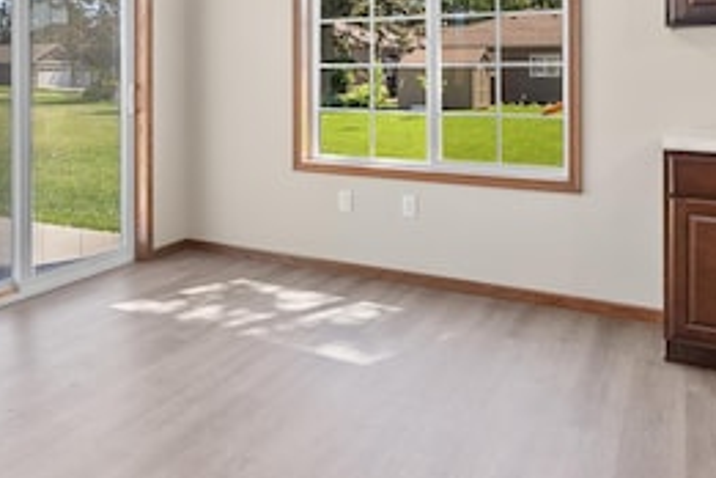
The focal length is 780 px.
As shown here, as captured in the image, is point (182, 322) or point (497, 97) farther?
point (497, 97)

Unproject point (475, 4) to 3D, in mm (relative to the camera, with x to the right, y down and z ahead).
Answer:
(672, -1398, 4632)

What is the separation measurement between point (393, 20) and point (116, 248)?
7.63 feet

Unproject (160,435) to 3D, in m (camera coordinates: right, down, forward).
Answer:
(-0.71, 0.68, 2.78)

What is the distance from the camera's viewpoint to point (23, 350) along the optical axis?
11.4 feet

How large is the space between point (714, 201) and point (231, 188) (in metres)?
2.91

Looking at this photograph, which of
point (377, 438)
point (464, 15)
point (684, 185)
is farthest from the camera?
point (464, 15)

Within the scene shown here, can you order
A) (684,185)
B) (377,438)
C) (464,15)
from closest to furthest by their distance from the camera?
(377,438) < (684,185) < (464,15)

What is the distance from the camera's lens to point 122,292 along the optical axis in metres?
4.43

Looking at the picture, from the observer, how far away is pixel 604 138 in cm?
439

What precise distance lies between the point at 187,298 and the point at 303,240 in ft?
3.49

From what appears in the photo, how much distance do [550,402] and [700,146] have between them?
1.30 meters

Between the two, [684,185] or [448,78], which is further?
[448,78]

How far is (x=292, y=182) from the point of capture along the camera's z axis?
17.0 feet

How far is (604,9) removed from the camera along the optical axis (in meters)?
4.27

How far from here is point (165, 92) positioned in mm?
5136

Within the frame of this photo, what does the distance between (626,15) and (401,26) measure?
1.28 meters

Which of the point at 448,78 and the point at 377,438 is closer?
the point at 377,438

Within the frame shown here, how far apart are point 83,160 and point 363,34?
6.45 feet

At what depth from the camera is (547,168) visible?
15.3 ft

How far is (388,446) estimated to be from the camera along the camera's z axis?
9.36ft

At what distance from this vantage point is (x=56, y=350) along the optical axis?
3.49 metres

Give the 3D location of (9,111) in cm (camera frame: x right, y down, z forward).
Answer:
(-192, -69, 396)
